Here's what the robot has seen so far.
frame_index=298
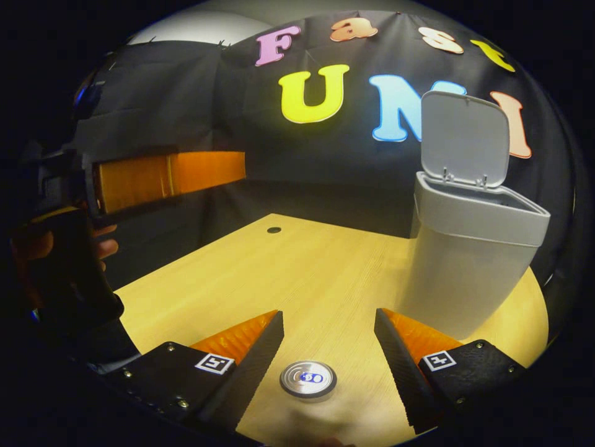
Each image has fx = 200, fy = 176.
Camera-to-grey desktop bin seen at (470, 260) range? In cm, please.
15.7 cm.
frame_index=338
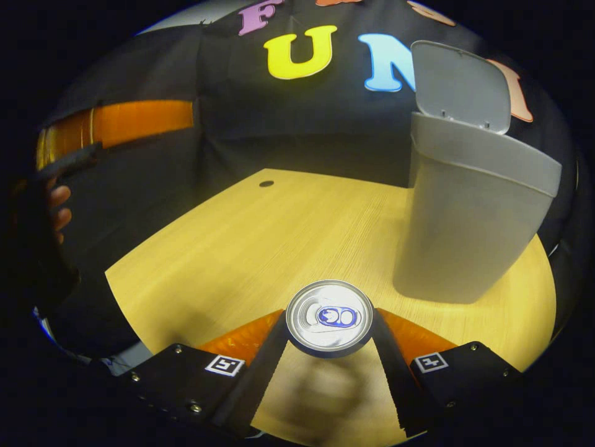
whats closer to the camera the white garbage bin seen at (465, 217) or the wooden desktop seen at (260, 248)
The white garbage bin.
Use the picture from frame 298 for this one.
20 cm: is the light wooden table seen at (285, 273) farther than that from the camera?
Yes.
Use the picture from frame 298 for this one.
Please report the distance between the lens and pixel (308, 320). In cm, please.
32.9 cm.
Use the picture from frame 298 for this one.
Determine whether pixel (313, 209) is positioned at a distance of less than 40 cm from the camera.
No.
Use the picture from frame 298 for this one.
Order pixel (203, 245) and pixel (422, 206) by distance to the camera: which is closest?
Pixel (422, 206).
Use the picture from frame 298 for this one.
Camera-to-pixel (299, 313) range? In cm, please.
35.0 cm.
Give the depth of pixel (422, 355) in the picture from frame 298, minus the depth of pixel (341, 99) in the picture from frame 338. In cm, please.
-43.4 cm.
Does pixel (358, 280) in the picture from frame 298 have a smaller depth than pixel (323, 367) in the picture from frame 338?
No.
